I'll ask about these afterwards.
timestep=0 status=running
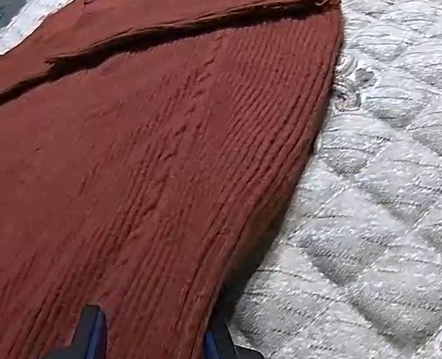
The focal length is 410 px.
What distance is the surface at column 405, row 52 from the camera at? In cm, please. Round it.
17
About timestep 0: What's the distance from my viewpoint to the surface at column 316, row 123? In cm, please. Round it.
16
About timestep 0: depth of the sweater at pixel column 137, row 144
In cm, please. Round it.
19
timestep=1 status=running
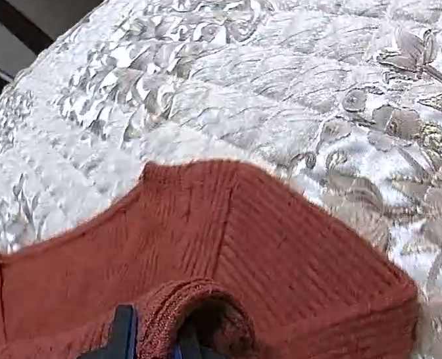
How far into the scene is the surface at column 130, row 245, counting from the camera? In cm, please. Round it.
20
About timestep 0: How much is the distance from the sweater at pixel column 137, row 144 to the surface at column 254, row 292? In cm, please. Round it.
9
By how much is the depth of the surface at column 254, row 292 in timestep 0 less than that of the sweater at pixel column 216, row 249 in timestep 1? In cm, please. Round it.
3
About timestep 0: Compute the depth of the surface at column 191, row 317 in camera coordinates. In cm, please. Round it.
11
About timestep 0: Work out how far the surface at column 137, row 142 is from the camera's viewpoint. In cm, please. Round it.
19
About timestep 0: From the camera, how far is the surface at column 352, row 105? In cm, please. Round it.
16
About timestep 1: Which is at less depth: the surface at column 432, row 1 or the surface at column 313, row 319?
surface at column 313, row 319
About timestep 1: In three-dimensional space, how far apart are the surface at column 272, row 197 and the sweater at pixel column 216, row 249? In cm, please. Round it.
3
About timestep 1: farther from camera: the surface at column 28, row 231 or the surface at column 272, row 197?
surface at column 28, row 231
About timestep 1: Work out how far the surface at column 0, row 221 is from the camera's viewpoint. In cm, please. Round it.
35
